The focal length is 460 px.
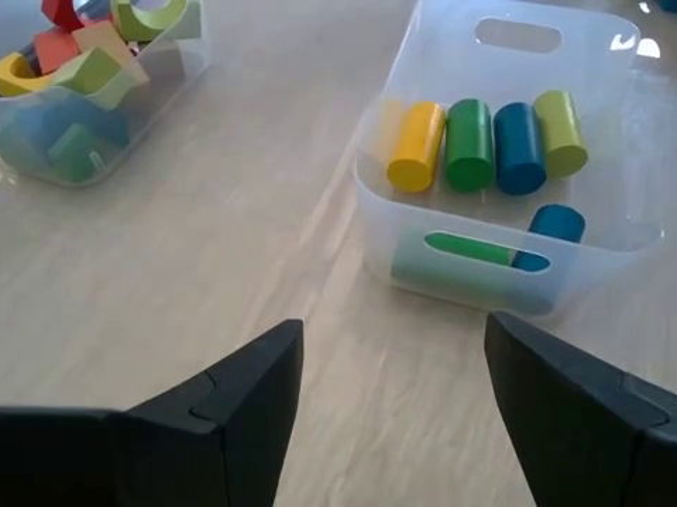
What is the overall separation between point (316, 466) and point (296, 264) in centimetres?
11.6

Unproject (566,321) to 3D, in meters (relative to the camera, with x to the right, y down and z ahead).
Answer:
(0.128, 0.038, 0.255)

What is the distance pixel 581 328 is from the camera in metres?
0.253

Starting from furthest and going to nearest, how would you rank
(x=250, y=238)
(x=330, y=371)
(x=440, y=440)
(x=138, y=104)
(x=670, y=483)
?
(x=138, y=104), (x=250, y=238), (x=330, y=371), (x=440, y=440), (x=670, y=483)

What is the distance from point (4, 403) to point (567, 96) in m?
0.386

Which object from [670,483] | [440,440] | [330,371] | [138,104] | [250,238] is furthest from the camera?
[138,104]

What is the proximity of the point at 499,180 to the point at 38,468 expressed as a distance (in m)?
0.296

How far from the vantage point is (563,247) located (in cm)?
19.1

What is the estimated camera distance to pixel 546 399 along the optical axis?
0.079 metres

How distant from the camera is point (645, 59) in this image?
396mm

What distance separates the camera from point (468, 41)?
1.016 feet

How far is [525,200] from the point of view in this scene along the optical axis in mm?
304

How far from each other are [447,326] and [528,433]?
172mm

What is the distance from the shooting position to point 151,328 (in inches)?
10.02

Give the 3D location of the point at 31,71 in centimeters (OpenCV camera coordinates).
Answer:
(-23.5, -14.0, 34.7)

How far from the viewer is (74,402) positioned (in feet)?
0.758

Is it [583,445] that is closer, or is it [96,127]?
[583,445]

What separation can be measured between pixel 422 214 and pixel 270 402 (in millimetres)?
142

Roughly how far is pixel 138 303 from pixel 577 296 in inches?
9.40

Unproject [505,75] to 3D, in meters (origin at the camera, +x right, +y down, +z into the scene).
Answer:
(0.119, -0.127, 0.326)

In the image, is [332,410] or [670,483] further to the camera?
[332,410]

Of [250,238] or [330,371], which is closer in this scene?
[330,371]

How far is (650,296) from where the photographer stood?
0.265 m
